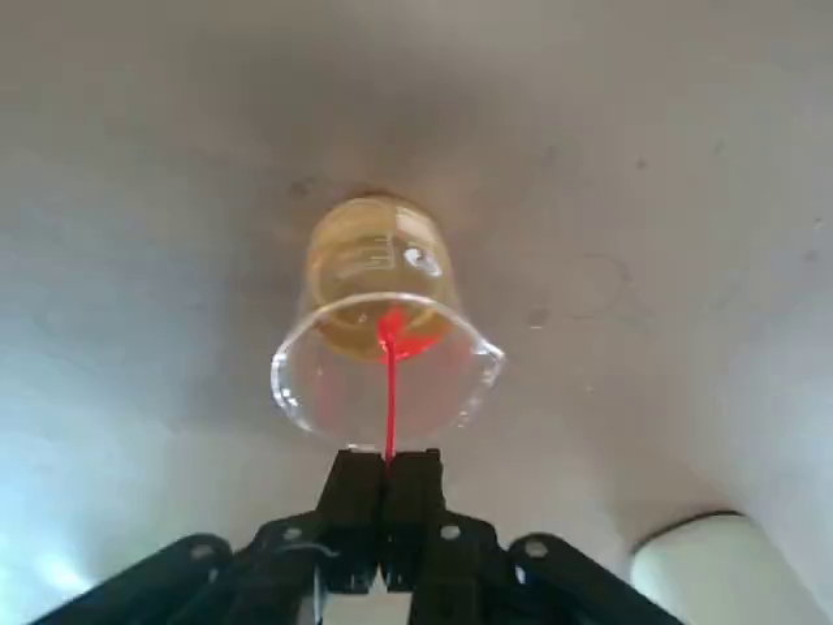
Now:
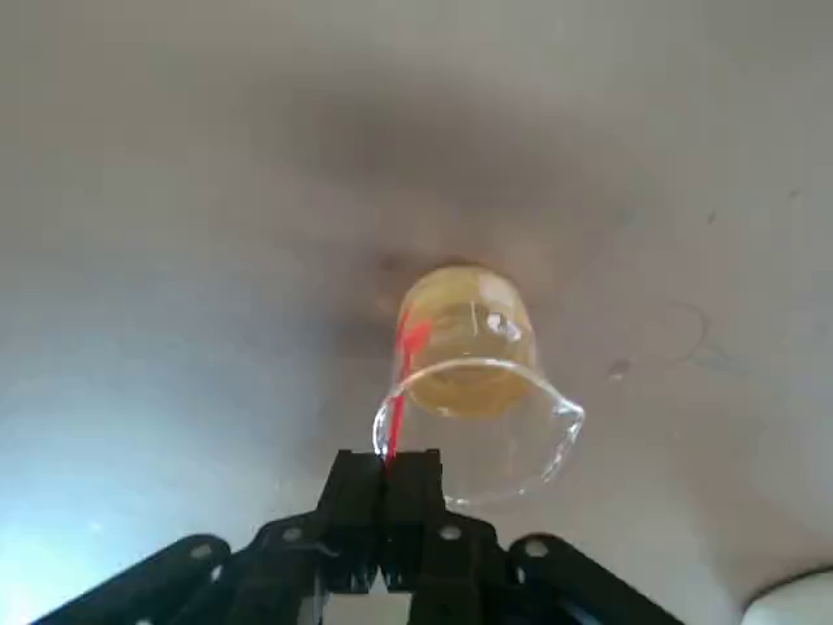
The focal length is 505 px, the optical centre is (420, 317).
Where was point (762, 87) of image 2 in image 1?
[699, 25]
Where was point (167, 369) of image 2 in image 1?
[31, 300]
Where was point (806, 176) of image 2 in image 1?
[730, 127]
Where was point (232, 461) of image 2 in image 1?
[116, 409]
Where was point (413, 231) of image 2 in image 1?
[325, 153]
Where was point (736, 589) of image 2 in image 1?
[629, 534]
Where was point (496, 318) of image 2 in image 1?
[415, 252]
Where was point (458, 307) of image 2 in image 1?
[374, 239]
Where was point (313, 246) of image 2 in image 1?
[208, 162]
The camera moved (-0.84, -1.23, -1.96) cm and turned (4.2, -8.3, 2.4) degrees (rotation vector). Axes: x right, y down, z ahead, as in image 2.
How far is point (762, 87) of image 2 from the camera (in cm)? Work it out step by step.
In image 1: (699, 25)
Lens distortion: small
Without the rotation = (699, 25) rotated by (-4.2, 8.3, -2.4) degrees = (776, 35)
Parallax in y = 35 - 87 = -52 px
Pixels from centre = 35 - 317 = -282 px
Depth = (focal length * move down - pixels from centre * move ahead) / parallax = (505 * (-1.23) - (-282) * (-1.96)) / (-52) = (-621.15 - 552.72) / (-52) = -1173.87 / (-52) = 22.6 cm
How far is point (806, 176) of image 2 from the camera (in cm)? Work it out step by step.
In image 1: (730, 127)
Lens distortion: small
Without the rotation = (730, 127) rotated by (-4.2, 8.3, -2.4) degrees = (822, 135)
Parallax in y = 135 - 176 = -41 px
Pixels from centre = 135 - 317 = -182 px
Depth = (focal length * move down - pixels from centre * move ahead) / parallax = (505 * (-1.23) - (-182) * (-1.96)) / (-41) = (-621.15 - 356.72) / (-41) = -977.87 / (-41) = 23.9 cm
